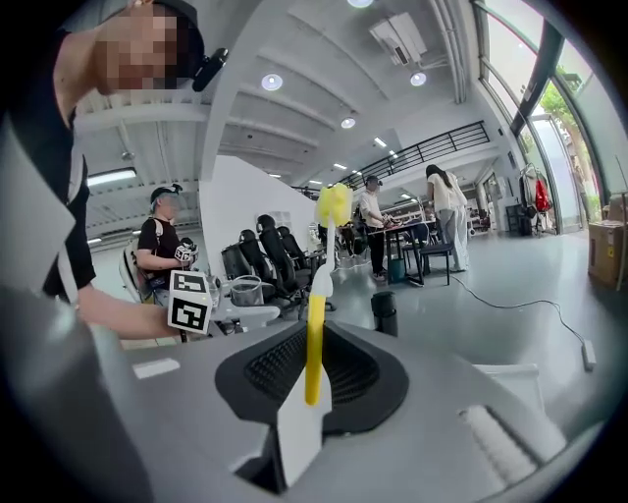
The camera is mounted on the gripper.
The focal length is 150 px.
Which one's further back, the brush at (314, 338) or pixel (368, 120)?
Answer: pixel (368, 120)
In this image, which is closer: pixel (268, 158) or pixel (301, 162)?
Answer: pixel (268, 158)
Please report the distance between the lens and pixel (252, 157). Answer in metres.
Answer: roughly 6.46 metres
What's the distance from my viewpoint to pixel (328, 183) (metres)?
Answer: roughly 9.34 metres
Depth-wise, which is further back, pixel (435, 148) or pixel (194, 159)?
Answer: pixel (435, 148)
